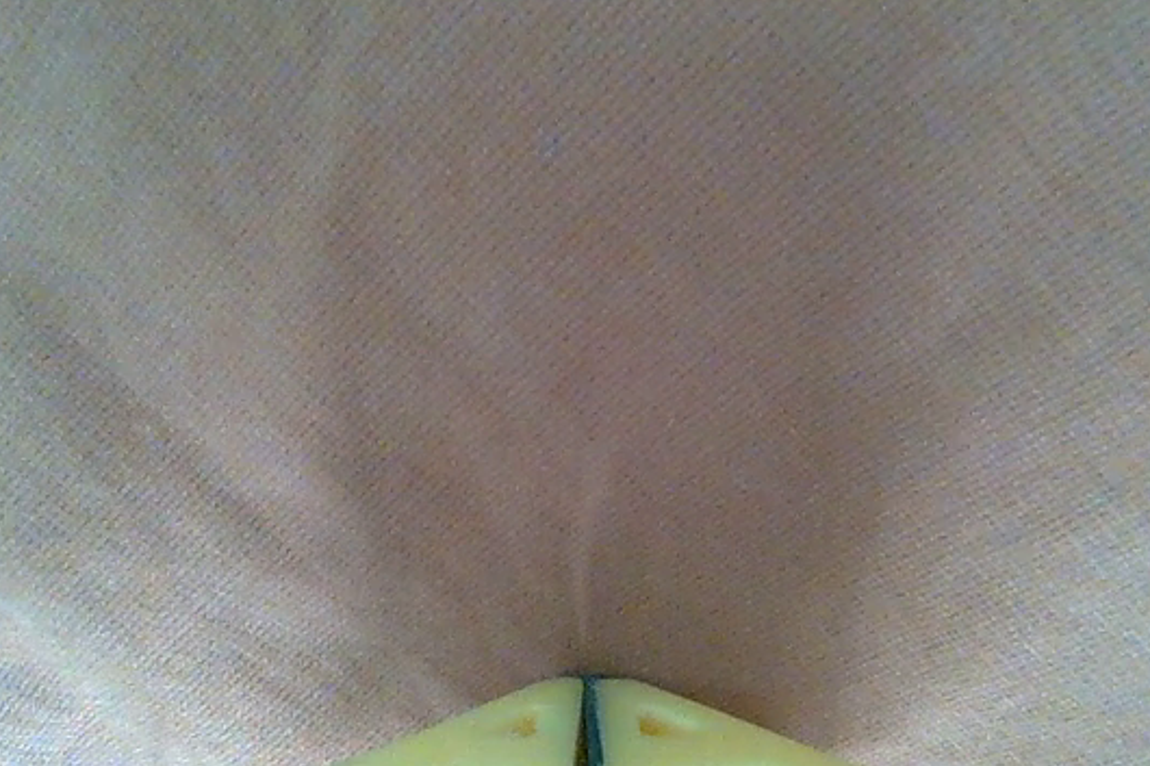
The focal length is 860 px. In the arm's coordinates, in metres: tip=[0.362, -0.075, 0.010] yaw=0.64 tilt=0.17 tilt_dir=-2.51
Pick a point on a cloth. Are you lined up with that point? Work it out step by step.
Cloth: at (454, 289)
Where the gripper would land: (597, 703)
Offset right in the image ≈ -0.013 m
Offset up in the image ≈ 0.048 m
Image right, in the arm's axes = (cos(yaw), sin(yaw)) = (cos(0.64), sin(0.64)) = (0.802, 0.597)
Image up, in the arm's axes = (-sin(yaw), cos(yaw)) = (-0.597, 0.802)
Move = offset right × image right + offset up × image up = -0.013 × (0.802, 0.597) + 0.048 × (-0.597, 0.802) = (-0.039, 0.031) m
Target = tip + move = (0.362, -0.075) + (-0.039, 0.031) = (0.323, -0.044) m
Length of the move = √((-0.039)² + 0.031²) = 0.050 m
Lined up (within 0.02 m)? 0.050 ≥ 0.02, so no
